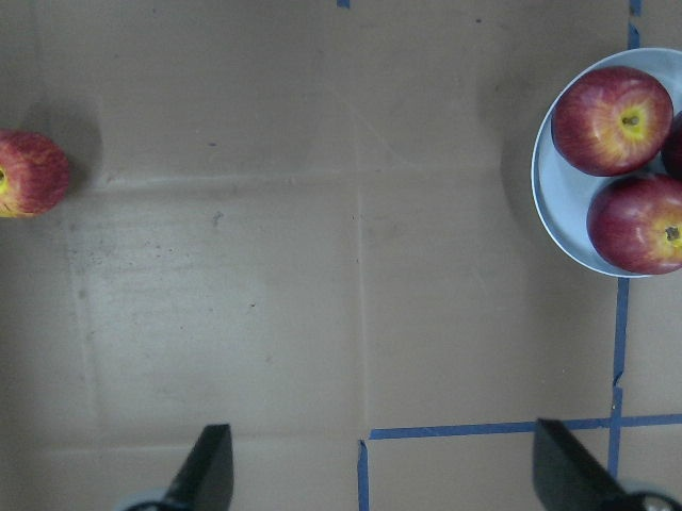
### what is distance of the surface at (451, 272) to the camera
43.2 centimetres

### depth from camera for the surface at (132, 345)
44.0 centimetres

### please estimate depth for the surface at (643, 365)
45.1 centimetres

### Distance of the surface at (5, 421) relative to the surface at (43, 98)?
29.2 centimetres

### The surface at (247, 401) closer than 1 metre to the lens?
yes

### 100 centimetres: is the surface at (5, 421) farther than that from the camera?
no

